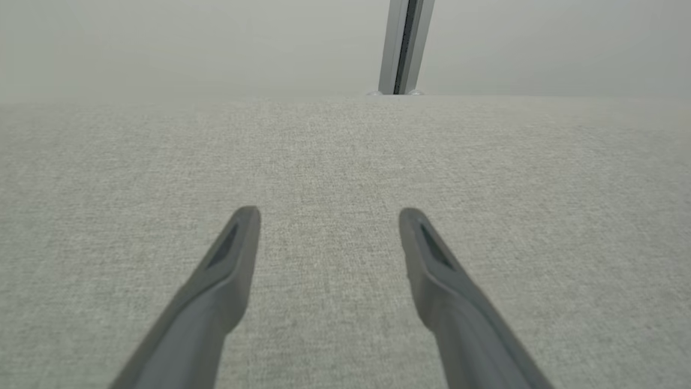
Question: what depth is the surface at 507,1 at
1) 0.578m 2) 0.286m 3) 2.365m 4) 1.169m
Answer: 1)

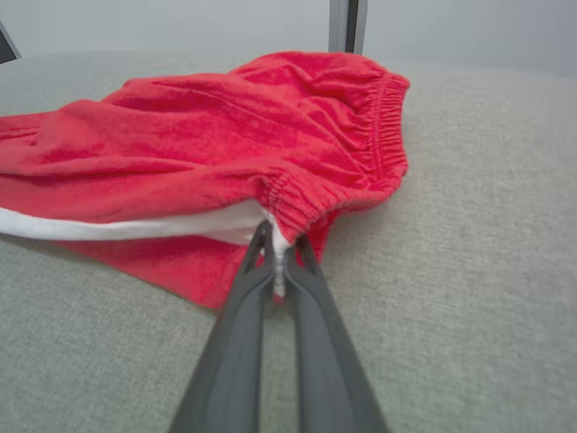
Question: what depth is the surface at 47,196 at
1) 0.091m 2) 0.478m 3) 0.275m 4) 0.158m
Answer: 4)

